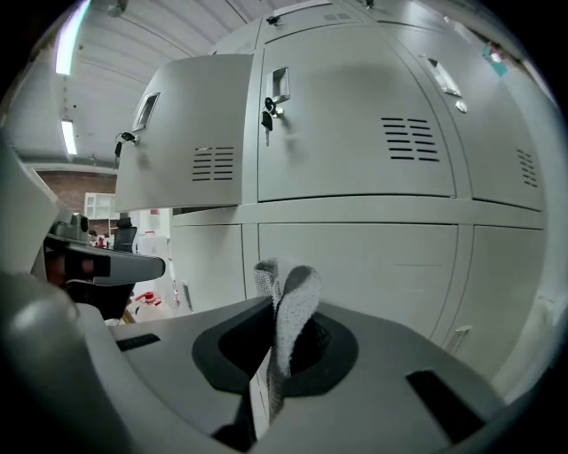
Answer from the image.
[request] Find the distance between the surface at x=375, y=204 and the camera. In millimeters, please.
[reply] About 129 mm.
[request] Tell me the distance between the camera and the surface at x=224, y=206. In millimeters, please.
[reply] About 215 mm.
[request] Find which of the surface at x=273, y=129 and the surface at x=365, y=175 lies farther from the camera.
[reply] The surface at x=273, y=129.
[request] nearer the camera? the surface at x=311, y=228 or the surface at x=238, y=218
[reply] The surface at x=311, y=228.
